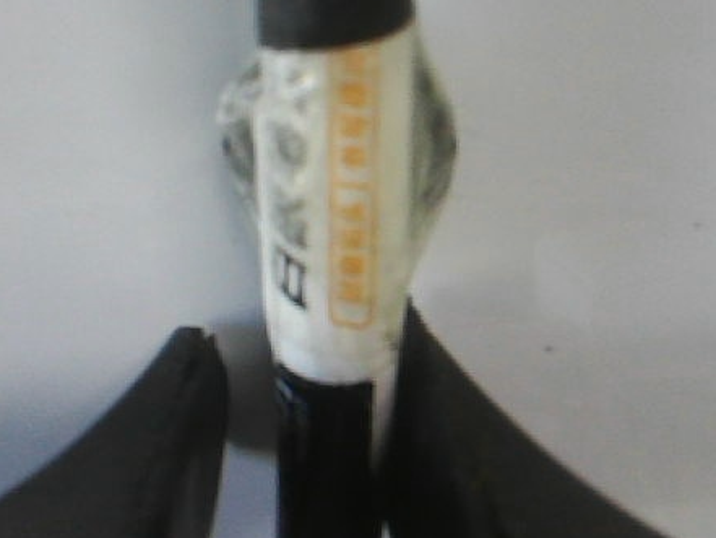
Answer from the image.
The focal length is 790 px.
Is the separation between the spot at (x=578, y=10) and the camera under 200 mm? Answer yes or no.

Yes

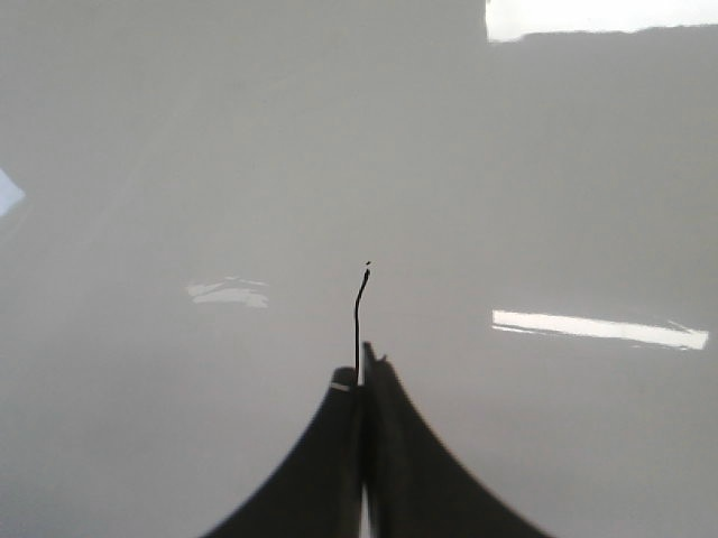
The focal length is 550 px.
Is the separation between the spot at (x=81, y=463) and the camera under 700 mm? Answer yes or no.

Yes

